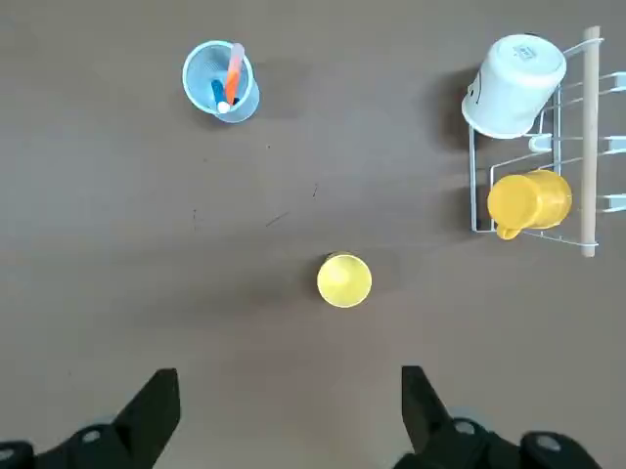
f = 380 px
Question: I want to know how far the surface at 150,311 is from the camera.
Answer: I'd estimate 631 mm.

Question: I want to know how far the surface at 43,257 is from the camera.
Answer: I'd estimate 618 mm.

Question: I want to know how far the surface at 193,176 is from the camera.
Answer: I'd estimate 595 mm.

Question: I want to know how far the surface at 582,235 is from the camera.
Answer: I'd estimate 437 mm.

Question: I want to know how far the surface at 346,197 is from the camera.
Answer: I'd estimate 596 mm.

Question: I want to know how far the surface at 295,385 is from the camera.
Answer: I'd estimate 649 mm.

